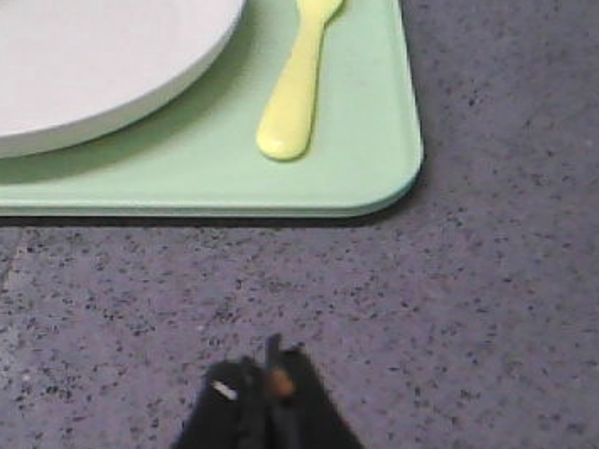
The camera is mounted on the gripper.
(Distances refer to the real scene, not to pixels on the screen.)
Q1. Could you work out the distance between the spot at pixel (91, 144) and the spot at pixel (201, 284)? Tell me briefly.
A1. Close to 9.3 centimetres.

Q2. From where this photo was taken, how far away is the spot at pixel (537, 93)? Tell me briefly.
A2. 38.5 centimetres.

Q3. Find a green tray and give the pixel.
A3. (363, 156)

